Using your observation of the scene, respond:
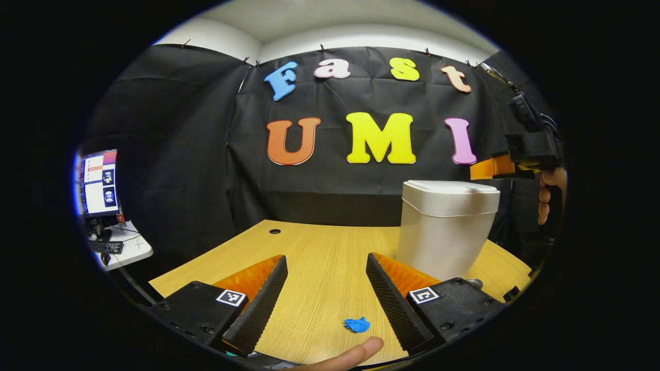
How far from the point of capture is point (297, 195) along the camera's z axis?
0.81m

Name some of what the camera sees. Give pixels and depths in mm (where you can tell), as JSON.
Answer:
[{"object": "lit monitor", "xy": [98, 181]}, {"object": "wooden desktop", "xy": [320, 257], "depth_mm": 487}, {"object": "small white side table", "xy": [129, 247]}, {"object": "pale garbage bin", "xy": [444, 231], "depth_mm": 233}, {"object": "small blue crumpled paper", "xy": [357, 325]}]

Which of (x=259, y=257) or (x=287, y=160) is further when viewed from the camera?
(x=287, y=160)

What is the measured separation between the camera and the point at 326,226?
77.5cm

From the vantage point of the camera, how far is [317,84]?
77.8 cm

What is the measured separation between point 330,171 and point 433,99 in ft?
2.48

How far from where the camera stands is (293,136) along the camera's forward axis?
804 mm

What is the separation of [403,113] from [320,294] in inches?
35.97

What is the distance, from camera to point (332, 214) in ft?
2.60

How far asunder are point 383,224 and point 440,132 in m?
0.62

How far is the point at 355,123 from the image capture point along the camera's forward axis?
75.5 cm

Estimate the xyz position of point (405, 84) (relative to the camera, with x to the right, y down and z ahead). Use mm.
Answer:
(429, -673, 677)

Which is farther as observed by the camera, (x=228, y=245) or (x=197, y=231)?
(x=197, y=231)

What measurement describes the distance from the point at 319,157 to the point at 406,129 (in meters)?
0.47

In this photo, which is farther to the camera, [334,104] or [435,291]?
[334,104]

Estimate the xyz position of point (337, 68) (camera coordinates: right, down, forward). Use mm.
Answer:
(51, -818, 735)

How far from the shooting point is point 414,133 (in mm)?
702

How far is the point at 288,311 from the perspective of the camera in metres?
0.24
